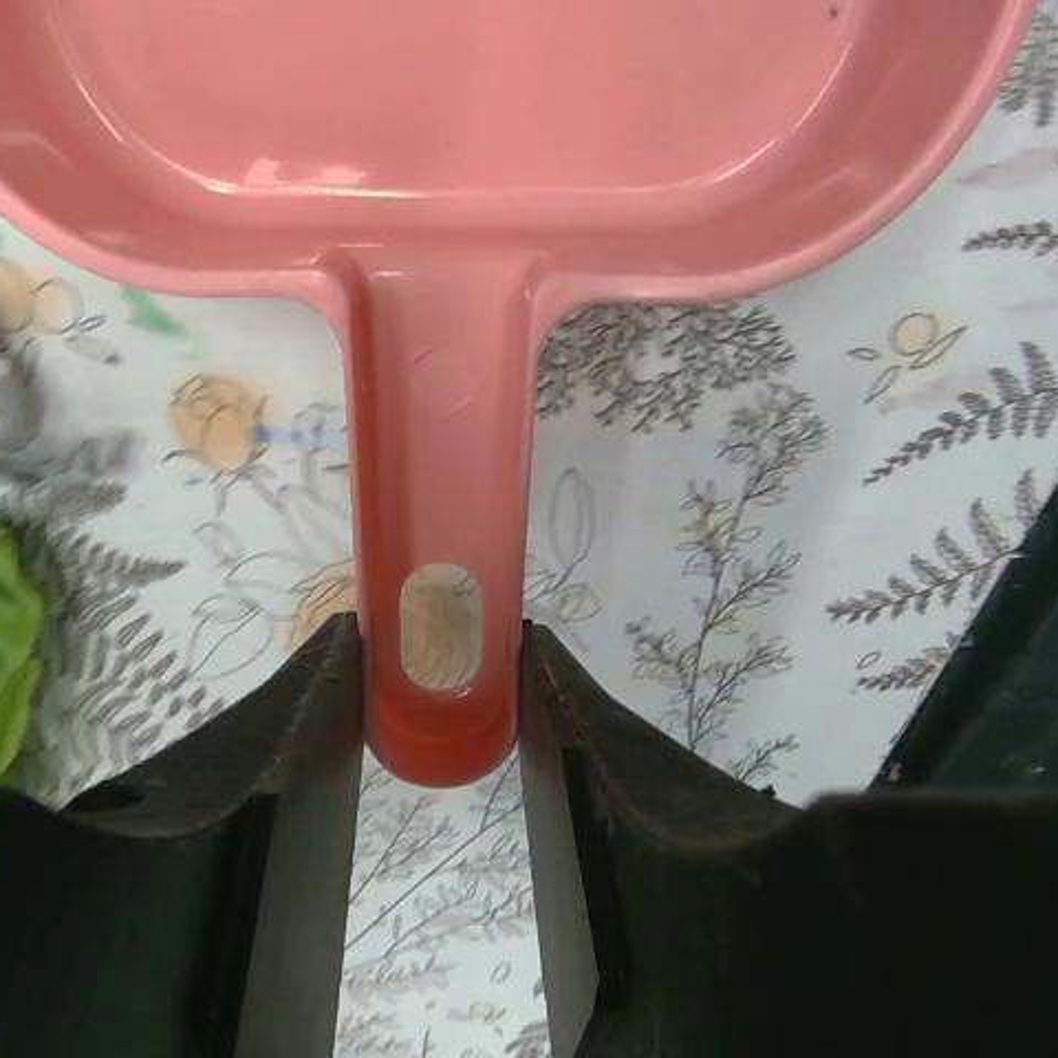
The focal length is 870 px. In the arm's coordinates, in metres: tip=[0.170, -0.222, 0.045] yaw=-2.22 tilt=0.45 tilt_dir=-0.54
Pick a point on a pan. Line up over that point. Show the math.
Pan: pixel (450, 175)
Where the gripper would land: (451, 567)
Offset right in the image ≈ -0.001 m
Offset up in the image ≈ 0.074 m
Image right, in the arm's axes = (cos(yaw), sin(yaw)) = (cos(-2.22), sin(-2.22)) = (-0.605, -0.797)
Image up, in the arm's axes = (-sin(yaw), cos(yaw)) = (0.797, -0.605)
Move = offset right × image right + offset up × image up = -0.001 × (-0.605, -0.797) + 0.074 × (0.797, -0.605) = (0.060, -0.044) m
New position = tip + move = (0.170, -0.222) + (0.060, -0.044) = (0.230, -0.266) m
Length of the move = √(0.060² + (-0.044)²) = 0.074 m
Already lined up (within 0.02 m)? 0.074 ≥ 0.02, so no
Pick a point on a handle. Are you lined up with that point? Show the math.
Handle: pixel (439, 362)
Where the gripper would land: (451, 567)
Offset right in the image ≈ 0.000 m
Offset up in the image ≈ 0.049 m
Image right, in the arm's axes = (cos(yaw), sin(yaw)) = (cos(-2.22), sin(-2.22)) = (-0.605, -0.797)
Image up, in the arm's axes = (-sin(yaw), cos(yaw)) = (0.797, -0.605)
Move = offset right × image right + offset up × image up = 0.000 × (-0.605, -0.797) + 0.049 × (0.797, -0.605) = (0.039, -0.030) m
New position = tip + move = (0.170, -0.222) + (0.039, -0.030) = (0.209, -0.252) m
Length of the move = √(0.039² + (-0.030)²) = 0.049 m
Lined up (within 0.02 m)? 0.049 ≥ 0.02, so no
